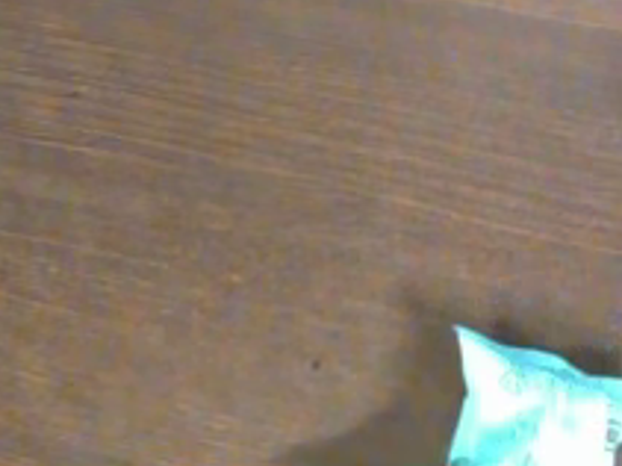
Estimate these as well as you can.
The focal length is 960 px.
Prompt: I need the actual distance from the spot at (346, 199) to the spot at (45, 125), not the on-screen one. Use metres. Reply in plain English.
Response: 0.140 metres or so.

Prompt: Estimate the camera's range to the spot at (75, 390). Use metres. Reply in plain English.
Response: Somewhere near 0.401 metres.

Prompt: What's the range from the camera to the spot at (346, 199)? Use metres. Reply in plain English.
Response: The spot at (346, 199) sits about 0.441 metres away.

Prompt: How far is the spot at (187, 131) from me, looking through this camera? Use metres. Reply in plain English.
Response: Maybe 0.438 metres.

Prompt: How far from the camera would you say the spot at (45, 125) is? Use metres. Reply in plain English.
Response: I'd say 0.428 metres.

